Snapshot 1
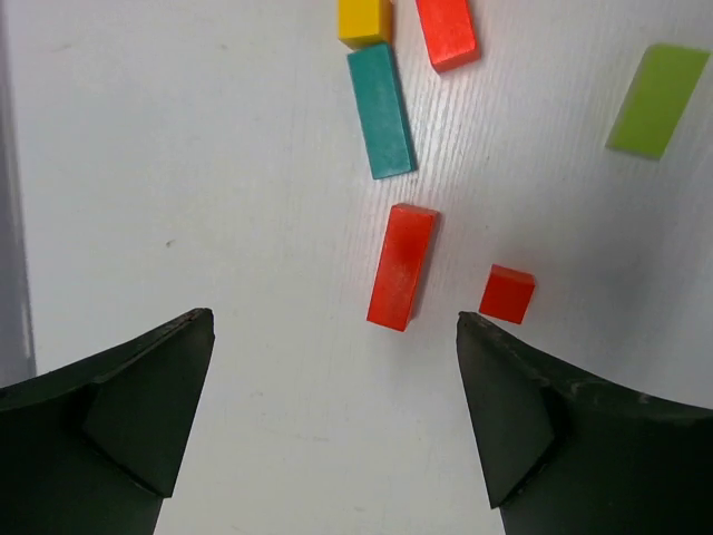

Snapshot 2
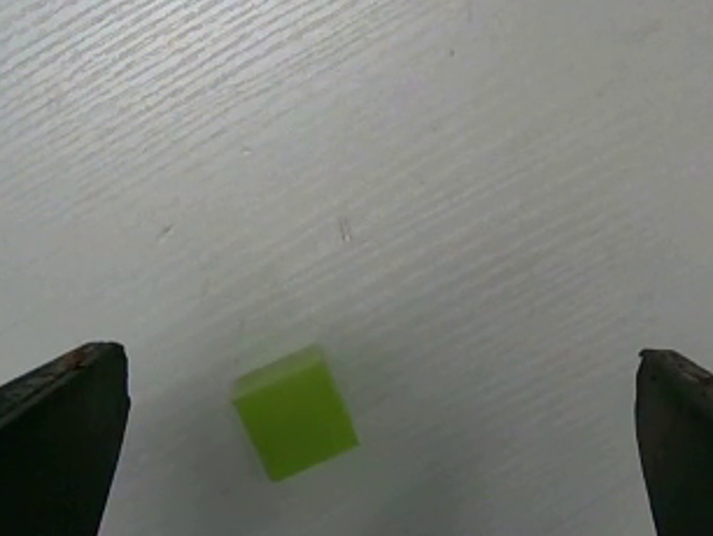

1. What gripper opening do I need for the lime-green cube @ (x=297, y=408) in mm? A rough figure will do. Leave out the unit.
27
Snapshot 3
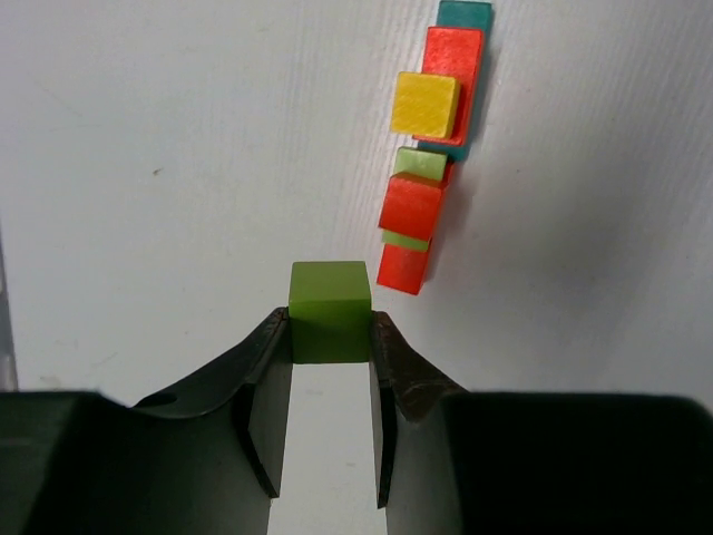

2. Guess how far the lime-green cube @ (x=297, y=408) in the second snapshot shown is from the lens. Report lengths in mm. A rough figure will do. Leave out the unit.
246
